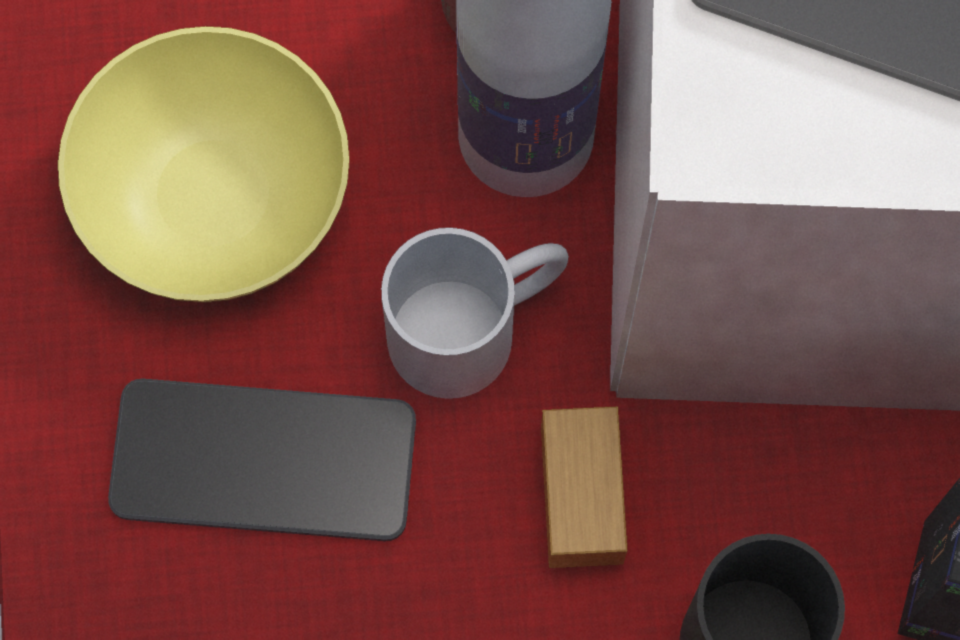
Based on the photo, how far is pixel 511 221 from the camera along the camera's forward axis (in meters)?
1.423

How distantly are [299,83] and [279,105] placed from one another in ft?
0.079

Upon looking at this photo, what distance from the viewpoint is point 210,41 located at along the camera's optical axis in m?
1.403

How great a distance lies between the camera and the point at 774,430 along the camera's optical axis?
4.559 ft

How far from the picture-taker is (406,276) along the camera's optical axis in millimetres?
1367

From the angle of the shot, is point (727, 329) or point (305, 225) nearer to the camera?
point (727, 329)

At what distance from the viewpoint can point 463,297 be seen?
55.36 inches

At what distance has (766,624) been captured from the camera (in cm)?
135.6

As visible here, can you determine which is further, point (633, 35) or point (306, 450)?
point (306, 450)

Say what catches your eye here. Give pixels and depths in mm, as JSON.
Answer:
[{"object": "mug", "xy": [457, 307], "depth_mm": 1405}, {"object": "phone", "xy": [262, 459], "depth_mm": 1376}]

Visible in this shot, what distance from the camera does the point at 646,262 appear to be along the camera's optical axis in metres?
1.163

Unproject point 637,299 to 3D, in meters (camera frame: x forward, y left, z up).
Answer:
(1.218, -0.075, 0.010)

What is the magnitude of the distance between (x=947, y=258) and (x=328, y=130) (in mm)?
394

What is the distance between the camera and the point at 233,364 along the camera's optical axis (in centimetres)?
139.9

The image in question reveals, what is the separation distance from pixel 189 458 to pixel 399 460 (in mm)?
112

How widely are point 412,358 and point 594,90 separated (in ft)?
0.550

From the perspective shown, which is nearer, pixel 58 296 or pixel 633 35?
pixel 633 35

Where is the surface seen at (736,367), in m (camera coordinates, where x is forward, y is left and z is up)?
(1.327, -0.132, -0.025)
